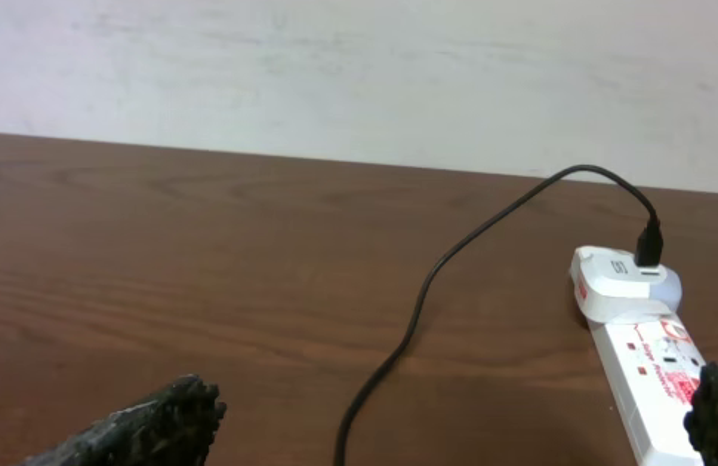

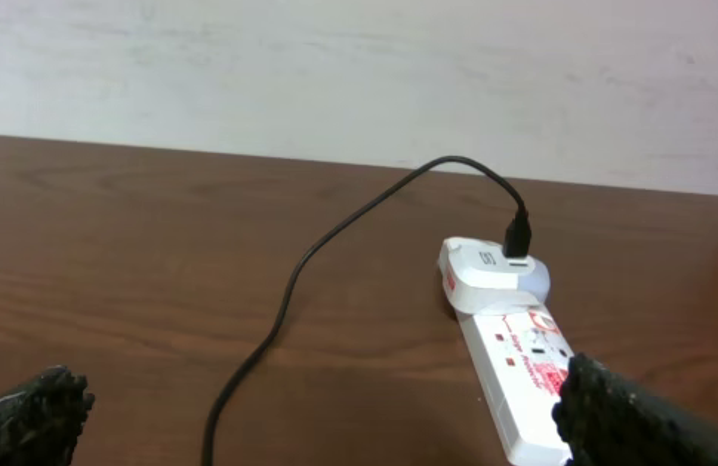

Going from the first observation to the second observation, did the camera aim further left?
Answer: no
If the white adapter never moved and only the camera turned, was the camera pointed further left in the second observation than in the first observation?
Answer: no
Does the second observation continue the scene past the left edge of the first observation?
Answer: no
